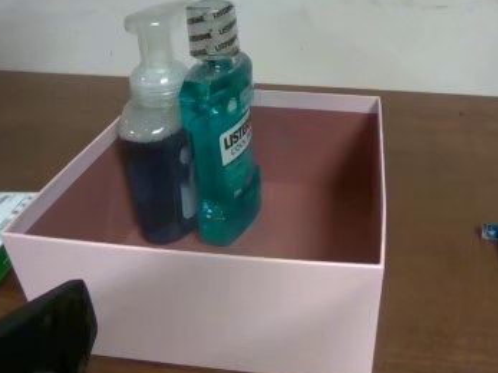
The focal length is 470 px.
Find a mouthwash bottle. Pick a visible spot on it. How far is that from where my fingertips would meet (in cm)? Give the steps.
Where the fingertips would meet: pixel (316, 305), depth ~ 9.5 cm
Mouthwash bottle: pixel (217, 91), depth ~ 30.0 cm
Forward = object depth - fingertip depth = 30.0 - 9.5 = 20.5 cm
Right of the fingertips ~ -6.4 cm
Down from the fingertips ~ -6.3 cm
Straight-line distance = sqrt(forward**2 + right**2 + down**2) = sqrt(20.5**2 + (-6.4)**2 + (-6.3)**2) = 22.4 cm
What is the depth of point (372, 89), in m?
0.63
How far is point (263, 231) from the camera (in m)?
0.37
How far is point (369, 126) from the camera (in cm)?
38.5
